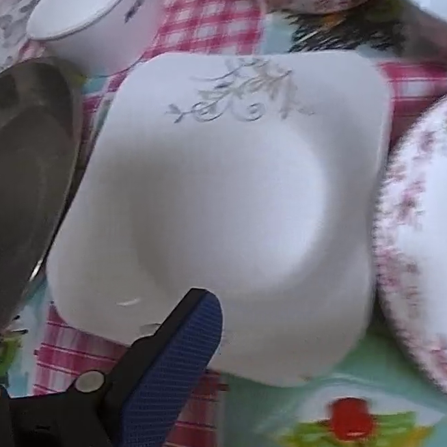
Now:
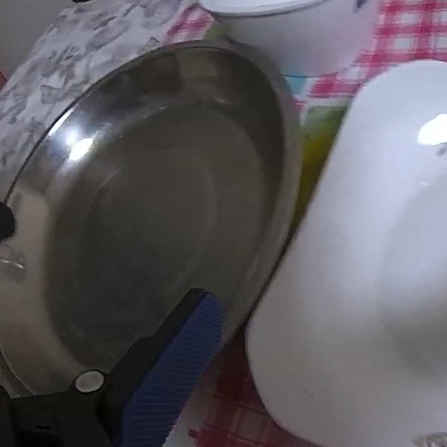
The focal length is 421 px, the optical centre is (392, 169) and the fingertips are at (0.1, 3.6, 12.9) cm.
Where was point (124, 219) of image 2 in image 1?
out of view
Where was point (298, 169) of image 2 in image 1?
[79, 154]
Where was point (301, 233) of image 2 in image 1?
[76, 200]
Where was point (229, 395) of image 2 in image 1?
[55, 320]
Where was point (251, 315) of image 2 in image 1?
[45, 262]
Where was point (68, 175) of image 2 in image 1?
out of view
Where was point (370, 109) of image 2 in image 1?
[125, 98]
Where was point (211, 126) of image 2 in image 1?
[42, 126]
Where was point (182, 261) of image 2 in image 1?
[26, 233]
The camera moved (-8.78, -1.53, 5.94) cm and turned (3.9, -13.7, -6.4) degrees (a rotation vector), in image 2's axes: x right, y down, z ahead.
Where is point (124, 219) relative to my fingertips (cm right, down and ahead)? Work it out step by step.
Match in image 1: out of view, so can't triangulate
Estimated depth ~ 20.9 cm
Right of the camera ~ -15.7 cm
Down from the camera ~ 2.9 cm
From the fingertips = (right, down, depth) - fingertips = (-15.7, 2.9, 20.9) - (0.1, 3.6, 12.9) = (-15.8, -0.7, 8.0) cm
If I closed now, would that point be between the fingertips? no
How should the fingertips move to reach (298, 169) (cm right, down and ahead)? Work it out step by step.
Match in image 1: (79, 154)
Lens distortion: too large to triangulate
Estimated depth ~ 16.5 cm
Right of the camera = (x - centre x) * depth / focal length = (298 - 392) * 16.5 / 421 = -3.7 cm
Down from the camera = (y - centre y) * depth / focal length = (169 - 169) * 16.5 / 421 = 0.0 cm
From the fingertips = (right, down, depth) - fingertips = (-3.7, 0.0, 16.5) - (0.1, 3.6, 12.9) = (-3.8, -3.6, 3.6) cm
If I closed now, would that point be between the fingertips? no
